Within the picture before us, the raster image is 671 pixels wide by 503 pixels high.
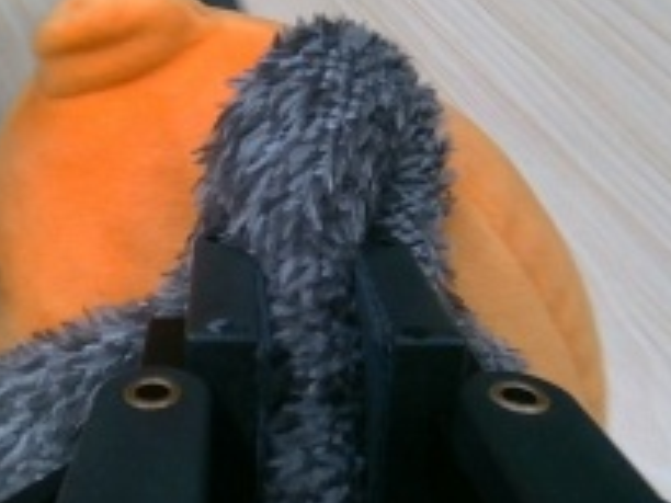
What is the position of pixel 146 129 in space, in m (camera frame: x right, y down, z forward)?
(-0.034, -0.022, 0.125)

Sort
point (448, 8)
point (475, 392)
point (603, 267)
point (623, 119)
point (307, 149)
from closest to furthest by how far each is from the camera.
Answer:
1. point (475, 392)
2. point (307, 149)
3. point (603, 267)
4. point (623, 119)
5. point (448, 8)

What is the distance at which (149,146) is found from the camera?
0.403 ft

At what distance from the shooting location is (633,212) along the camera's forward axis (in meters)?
0.26

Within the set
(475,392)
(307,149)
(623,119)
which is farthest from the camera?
(623,119)

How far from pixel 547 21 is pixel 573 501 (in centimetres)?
28.9

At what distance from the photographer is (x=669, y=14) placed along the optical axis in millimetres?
324

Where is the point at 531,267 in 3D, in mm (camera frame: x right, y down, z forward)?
(31, 3, 123)

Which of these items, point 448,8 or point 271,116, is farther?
point 448,8

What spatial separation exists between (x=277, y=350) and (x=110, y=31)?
7.2 centimetres

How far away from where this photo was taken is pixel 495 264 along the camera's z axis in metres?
0.12

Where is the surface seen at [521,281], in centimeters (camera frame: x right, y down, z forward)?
(2.9, 0.5, 12.0)

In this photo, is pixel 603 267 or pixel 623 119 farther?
pixel 623 119

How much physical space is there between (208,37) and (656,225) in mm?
190

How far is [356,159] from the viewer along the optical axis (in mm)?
95

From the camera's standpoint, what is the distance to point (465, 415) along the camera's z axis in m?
0.07

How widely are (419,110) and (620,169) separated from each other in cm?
18.6

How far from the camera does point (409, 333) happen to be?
7.4 centimetres

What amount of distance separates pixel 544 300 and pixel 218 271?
6.2 cm

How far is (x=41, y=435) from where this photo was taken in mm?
84

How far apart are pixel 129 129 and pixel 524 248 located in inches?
2.81

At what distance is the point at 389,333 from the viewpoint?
0.07m

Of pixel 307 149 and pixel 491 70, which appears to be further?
pixel 491 70
